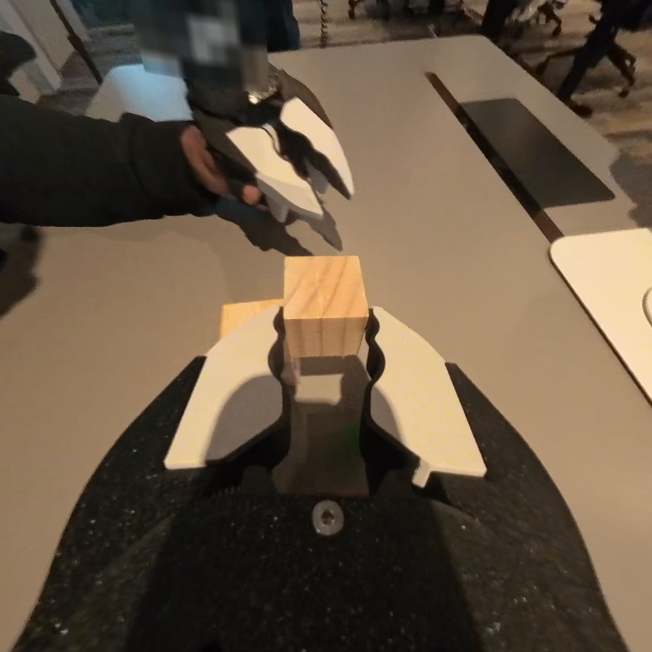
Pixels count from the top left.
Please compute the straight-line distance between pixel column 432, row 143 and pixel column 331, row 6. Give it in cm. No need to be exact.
437 cm.
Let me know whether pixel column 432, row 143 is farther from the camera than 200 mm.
Yes.
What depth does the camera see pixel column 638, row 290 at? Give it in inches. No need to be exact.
10 in.
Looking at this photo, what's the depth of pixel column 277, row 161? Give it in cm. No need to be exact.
21 cm.
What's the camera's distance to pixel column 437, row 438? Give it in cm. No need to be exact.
7 cm.
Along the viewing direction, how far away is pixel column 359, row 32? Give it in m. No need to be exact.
2.72 m.
